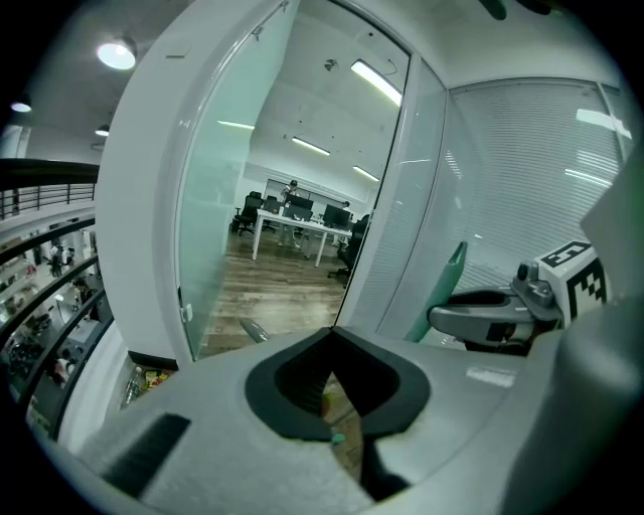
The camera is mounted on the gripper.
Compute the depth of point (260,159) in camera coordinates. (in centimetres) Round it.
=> 401 centimetres
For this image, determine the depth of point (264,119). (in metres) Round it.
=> 3.45 metres
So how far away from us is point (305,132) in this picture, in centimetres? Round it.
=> 384 centimetres
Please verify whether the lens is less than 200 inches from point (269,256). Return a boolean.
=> true
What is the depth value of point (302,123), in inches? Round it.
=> 142 inches
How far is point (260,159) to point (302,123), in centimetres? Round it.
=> 168 centimetres
